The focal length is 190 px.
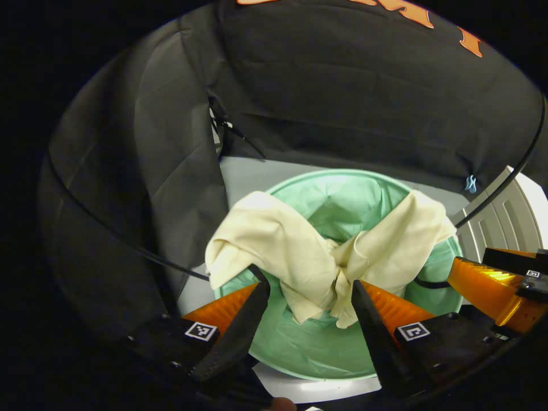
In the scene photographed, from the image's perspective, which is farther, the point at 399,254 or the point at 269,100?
the point at 269,100

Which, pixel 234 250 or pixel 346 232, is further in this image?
pixel 346 232

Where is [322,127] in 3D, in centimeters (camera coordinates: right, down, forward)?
(21.9, -42.8, 78.1)

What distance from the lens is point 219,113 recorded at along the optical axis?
2.652 ft

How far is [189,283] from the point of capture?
63.1 centimetres

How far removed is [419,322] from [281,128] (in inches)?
37.51

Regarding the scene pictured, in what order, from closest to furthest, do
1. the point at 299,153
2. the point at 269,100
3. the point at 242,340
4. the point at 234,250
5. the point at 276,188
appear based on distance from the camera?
the point at 242,340 → the point at 234,250 → the point at 276,188 → the point at 269,100 → the point at 299,153

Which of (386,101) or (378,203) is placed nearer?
(378,203)

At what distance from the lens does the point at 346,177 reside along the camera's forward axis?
30.2 cm

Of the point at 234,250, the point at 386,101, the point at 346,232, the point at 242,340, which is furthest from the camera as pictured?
the point at 386,101

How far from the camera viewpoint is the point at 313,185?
12.27 inches

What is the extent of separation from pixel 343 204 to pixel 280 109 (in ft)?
2.231

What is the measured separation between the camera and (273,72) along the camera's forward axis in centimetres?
58.0

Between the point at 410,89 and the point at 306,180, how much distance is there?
71.5 centimetres

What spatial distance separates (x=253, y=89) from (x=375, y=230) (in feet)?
2.708

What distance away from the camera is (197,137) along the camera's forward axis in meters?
0.674

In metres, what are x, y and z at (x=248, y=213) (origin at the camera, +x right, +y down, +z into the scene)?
(-0.035, 0.013, 0.245)

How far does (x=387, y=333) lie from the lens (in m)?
0.057

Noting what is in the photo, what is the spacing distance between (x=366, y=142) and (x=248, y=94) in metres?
0.641

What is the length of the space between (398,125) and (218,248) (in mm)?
894

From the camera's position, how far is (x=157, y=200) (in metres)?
0.580

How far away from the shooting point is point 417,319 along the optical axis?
58mm

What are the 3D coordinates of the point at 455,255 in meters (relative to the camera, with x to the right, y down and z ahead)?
(0.291, 0.096, 0.176)
